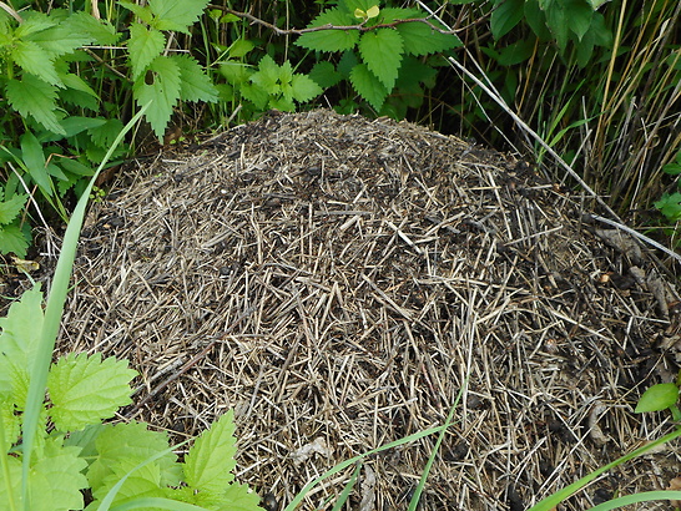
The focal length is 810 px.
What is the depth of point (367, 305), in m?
0.58
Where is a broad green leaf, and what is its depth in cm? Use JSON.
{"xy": [140, 482], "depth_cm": 45.1}
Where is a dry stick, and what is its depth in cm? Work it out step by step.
Position in the image: (188, 364)
Endpoints: (125, 416), (255, 307)
Span in the image = sqrt((255 - 125)^2 + (416 - 307)^2) = 170 px
Physical span ≈ 11.9 cm
Depth = focal length * physical span / span in the image = 810 * 11.9 / 170 = 56.7 cm
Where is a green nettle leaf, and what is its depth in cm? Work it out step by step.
Position in the image: (87, 389)
Endpoints: (50, 409), (134, 370)
Span in the image = sqrt((134 - 50)^2 + (409 - 370)^2) = 93 px
Physical span ≈ 5.1 cm
Depth = focal length * physical span / span in the image = 810 * 5.1 / 93 = 44.4 cm
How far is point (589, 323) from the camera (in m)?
0.61
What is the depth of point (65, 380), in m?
0.45
